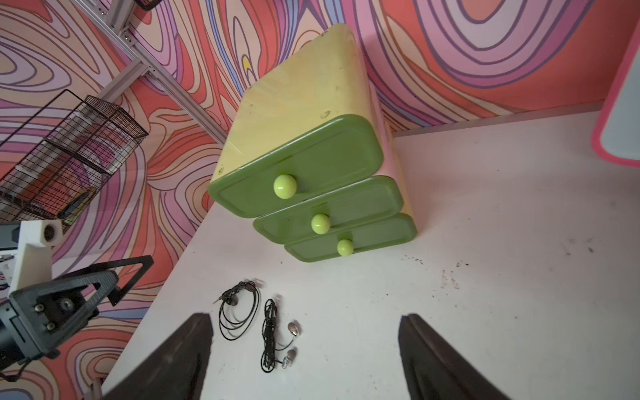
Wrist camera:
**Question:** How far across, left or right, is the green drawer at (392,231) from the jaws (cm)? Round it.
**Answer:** 11 centimeters right.

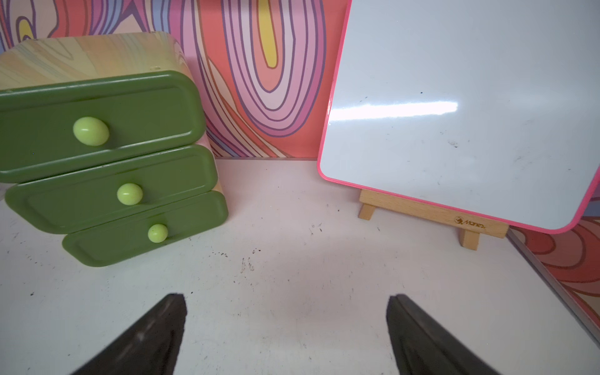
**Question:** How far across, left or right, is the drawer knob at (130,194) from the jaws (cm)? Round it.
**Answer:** 18 centimeters left.

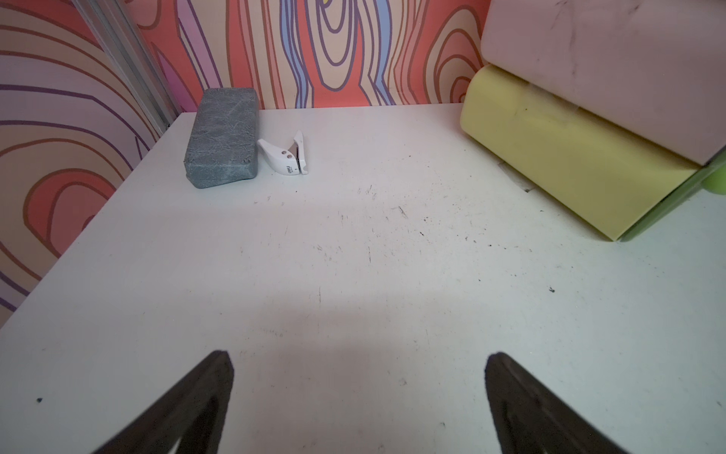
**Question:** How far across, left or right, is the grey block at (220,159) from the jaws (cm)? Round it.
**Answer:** 15 centimeters left.

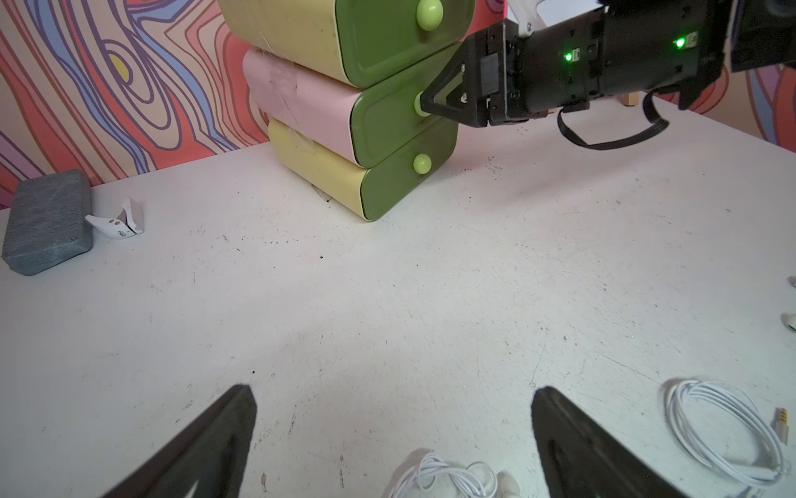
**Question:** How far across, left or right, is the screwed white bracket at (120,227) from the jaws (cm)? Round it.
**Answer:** 35 centimeters left.

